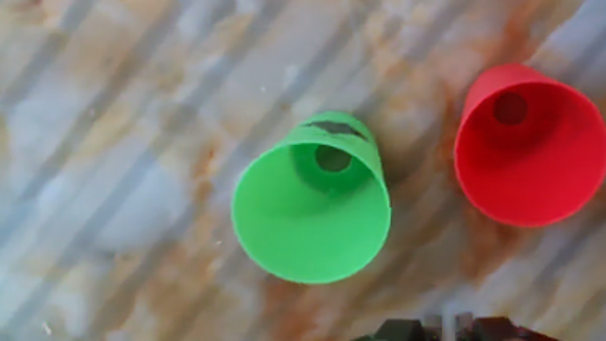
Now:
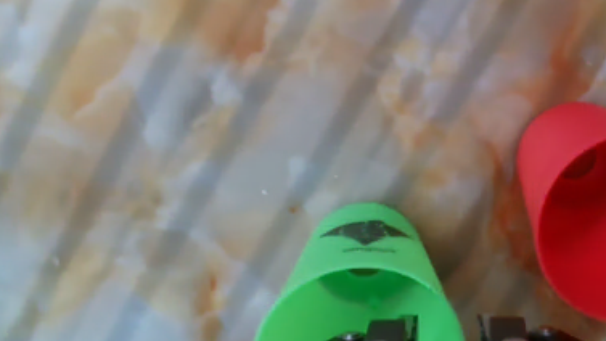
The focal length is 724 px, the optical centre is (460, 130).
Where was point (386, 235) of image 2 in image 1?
[349, 133]
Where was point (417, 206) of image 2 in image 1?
[380, 124]
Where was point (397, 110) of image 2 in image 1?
[378, 44]
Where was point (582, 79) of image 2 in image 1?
[527, 48]
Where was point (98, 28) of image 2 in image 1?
out of view
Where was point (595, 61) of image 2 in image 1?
[540, 35]
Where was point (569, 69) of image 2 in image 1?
[518, 37]
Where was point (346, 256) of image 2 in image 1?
[313, 137]
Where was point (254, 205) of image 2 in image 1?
[253, 97]
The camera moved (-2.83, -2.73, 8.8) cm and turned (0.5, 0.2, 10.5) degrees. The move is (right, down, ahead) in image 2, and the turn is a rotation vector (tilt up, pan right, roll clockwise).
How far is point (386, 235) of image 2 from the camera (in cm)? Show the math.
Match in image 1: (349, 133)
Lens distortion: small
Corrected for the turn = (349, 133) rotated by (-0.5, -0.2, -10.5) degrees = (349, 160)
Disparity in y = 160 - 235 = -75 px
Pixels from centre = 160 - 130 = 30 px
Depth = (focal length * move down - pixels from centre * move ahead) / disparity = (724 * (-2.73) - 30 * 8.8) / (-75) = (-1976.52 - 264) / (-75) = -2240.52 / (-75) = 29.9 cm
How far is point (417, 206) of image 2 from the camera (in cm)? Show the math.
Match in image 1: (380, 124)
Lens distortion: small
Corrected for the turn = (380, 124) rotated by (-0.5, -0.2, -10.5) degrees = (378, 145)
Disparity in y = 145 - 206 = -61 px
Pixels from centre = 145 - 130 = 15 px
Depth = (focal length * move down - pixels from centre * move ahead) / disparity = (724 * (-2.73) - 15 * 8.8) / (-61) = (-1976.52 - 132) / (-61) = -2108.52 / (-61) = 34.6 cm
